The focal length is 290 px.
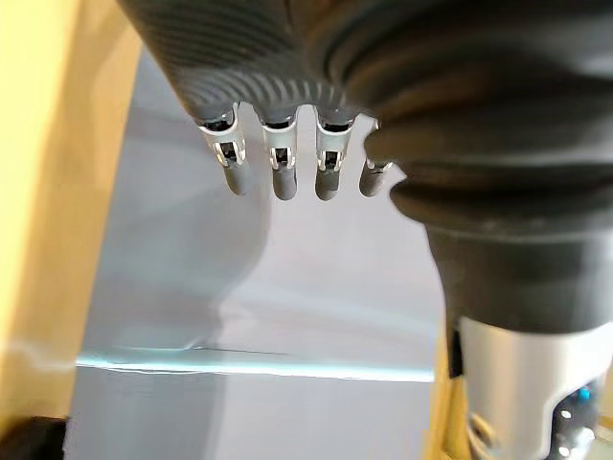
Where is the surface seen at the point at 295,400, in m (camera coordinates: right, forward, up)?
(-0.051, 0.766, -0.428)

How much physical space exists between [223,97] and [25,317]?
27.6cm

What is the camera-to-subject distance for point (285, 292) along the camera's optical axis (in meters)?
0.756

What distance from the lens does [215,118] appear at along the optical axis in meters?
0.114

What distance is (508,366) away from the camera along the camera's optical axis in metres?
0.047

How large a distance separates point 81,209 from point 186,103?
0.279 m

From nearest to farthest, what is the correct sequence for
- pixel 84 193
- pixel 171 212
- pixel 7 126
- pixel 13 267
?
pixel 7 126, pixel 13 267, pixel 84 193, pixel 171 212

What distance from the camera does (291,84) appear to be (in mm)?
71

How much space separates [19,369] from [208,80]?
31.0cm

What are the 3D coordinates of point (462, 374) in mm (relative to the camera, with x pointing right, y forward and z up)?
(29, 57, -27)

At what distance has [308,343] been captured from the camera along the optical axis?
77.4 centimetres

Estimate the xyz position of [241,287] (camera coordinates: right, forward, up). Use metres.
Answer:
(-0.183, 0.726, -0.124)

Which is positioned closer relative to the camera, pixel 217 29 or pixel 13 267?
pixel 217 29

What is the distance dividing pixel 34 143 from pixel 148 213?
0.483 metres

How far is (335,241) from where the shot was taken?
0.796 metres

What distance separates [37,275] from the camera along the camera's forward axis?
0.240m

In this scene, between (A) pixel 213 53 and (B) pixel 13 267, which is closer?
(A) pixel 213 53

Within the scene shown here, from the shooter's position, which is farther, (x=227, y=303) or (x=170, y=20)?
(x=227, y=303)

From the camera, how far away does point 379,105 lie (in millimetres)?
64

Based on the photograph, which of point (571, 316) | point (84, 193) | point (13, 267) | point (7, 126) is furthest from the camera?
point (84, 193)

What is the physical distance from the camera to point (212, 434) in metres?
0.705

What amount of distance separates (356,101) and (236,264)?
27.15 inches

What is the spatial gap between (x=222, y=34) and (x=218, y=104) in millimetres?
46
